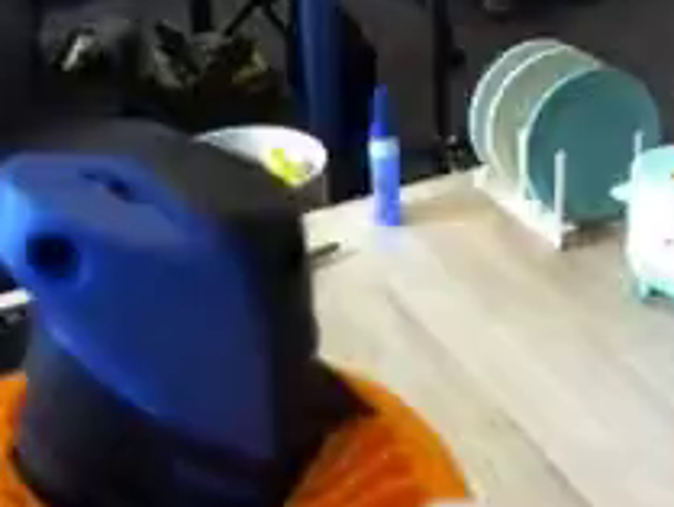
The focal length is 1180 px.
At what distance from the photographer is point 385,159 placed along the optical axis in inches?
39.14

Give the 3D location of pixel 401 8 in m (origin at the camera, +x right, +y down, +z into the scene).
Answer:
(0.190, -0.768, 3.803)

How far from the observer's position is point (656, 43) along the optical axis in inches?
138.81

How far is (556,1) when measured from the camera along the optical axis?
386.1cm

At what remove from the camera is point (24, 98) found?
6.311 ft

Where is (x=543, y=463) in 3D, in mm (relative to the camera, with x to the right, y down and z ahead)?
(121, 126, 726)

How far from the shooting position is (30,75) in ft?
6.32

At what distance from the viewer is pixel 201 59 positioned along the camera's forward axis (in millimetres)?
2593

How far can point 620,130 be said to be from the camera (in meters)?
0.95

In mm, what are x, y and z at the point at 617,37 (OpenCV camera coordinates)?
(794, -622, 3591)

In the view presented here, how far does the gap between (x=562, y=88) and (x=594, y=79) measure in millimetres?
26

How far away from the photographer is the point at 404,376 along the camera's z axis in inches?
31.68

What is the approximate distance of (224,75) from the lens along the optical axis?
257.3 centimetres

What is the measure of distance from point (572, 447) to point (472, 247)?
0.25 m
